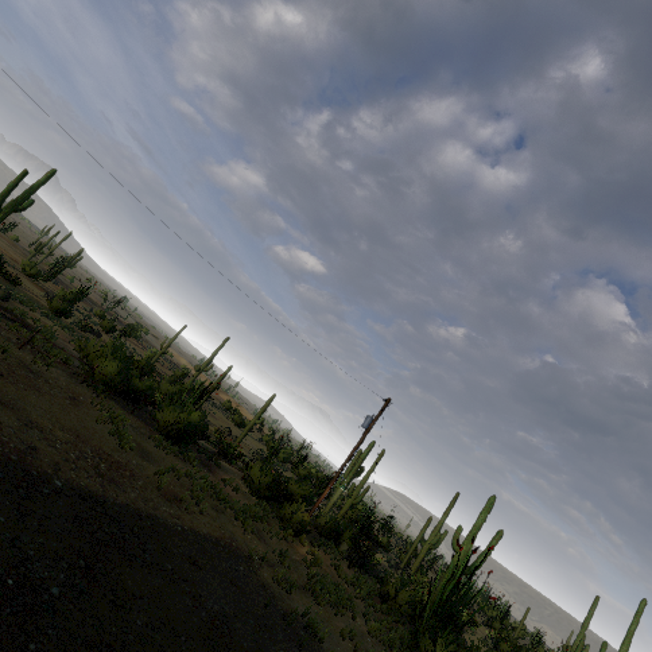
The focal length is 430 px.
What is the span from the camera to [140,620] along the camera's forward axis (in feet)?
24.1

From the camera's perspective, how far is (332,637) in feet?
44.1

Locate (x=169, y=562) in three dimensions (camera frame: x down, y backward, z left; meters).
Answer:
(5.13, -9.96, 3.39)

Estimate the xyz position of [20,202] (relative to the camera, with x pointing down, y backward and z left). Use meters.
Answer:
(-7.96, -28.33, 19.43)

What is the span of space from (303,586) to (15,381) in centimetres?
1155

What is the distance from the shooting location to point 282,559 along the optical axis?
16.2 m

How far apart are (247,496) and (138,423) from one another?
6374mm

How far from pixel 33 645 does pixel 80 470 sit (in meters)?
6.00

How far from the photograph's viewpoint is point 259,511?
18988mm

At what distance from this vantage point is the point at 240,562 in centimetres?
1348

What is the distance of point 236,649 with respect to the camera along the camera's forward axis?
8682mm

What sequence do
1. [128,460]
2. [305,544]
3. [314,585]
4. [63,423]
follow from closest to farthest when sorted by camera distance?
[63,423]
[128,460]
[314,585]
[305,544]

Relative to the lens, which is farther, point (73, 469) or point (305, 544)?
point (305, 544)

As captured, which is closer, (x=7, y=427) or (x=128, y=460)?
(x=7, y=427)

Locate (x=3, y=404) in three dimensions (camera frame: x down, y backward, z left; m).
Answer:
(1.86, -10.96, 7.71)

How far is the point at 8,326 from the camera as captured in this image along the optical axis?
17186mm

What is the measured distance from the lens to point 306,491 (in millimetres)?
24930

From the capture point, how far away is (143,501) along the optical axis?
12.2m

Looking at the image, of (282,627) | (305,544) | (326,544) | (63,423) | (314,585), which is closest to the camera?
(282,627)

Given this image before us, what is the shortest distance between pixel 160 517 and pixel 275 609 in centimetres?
393

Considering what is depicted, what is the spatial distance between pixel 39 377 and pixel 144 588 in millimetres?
9577

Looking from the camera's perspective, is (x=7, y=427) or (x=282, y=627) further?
(x=282, y=627)

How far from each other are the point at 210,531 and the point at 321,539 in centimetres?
1145
